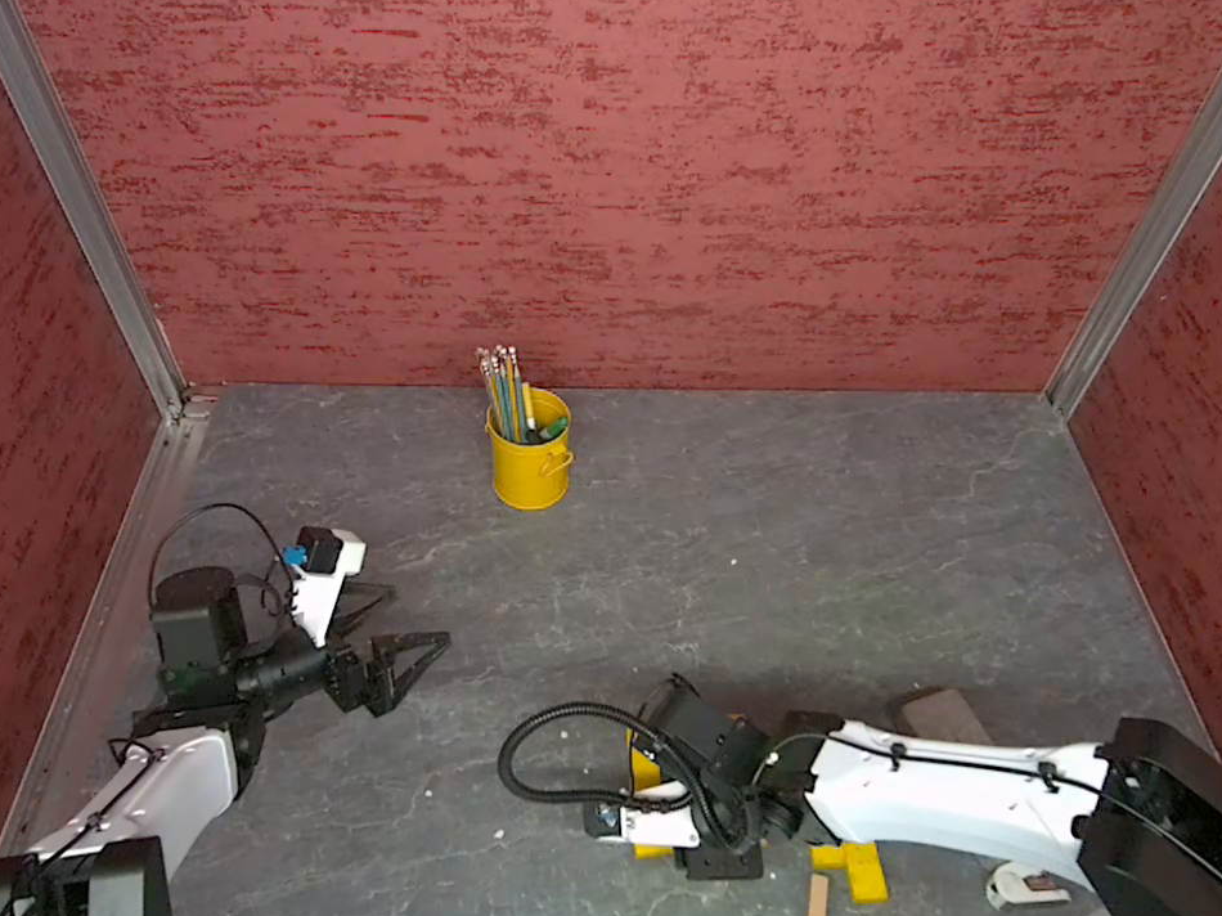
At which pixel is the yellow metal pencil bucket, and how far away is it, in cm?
(535, 476), 106.8 cm
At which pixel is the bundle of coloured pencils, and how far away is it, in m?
(511, 399), 1.043 m
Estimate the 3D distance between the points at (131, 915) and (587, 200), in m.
0.821
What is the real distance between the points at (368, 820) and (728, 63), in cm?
80.9
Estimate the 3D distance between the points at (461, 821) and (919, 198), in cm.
82.0
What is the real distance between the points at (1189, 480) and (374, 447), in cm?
94.5
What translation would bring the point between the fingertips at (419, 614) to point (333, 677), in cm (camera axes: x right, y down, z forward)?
-5.8, 4.1, -7.7
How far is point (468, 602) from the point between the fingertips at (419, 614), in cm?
19.0
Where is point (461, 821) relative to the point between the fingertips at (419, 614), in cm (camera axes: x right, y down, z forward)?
3.3, 20.1, 3.7
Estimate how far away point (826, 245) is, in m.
1.085
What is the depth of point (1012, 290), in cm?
114.2
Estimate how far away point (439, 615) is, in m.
1.025
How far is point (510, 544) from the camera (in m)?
1.087
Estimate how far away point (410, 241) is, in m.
1.088
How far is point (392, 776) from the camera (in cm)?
90.5
